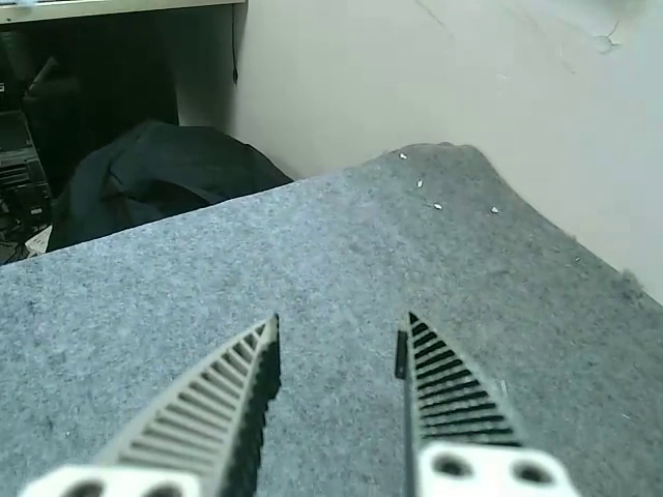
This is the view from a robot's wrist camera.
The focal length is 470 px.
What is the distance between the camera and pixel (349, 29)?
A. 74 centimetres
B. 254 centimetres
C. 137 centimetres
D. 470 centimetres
A. 74 centimetres

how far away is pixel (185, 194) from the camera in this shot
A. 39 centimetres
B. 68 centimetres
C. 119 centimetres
B. 68 centimetres

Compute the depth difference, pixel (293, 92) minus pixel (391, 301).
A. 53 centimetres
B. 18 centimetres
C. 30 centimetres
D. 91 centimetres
A. 53 centimetres

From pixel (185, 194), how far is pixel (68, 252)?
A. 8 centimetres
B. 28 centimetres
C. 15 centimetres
B. 28 centimetres

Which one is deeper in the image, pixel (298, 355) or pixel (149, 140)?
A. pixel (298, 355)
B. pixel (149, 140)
B. pixel (149, 140)

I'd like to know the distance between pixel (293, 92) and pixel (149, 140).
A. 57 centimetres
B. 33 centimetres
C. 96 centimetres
B. 33 centimetres

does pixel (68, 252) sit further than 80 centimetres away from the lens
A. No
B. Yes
A. No

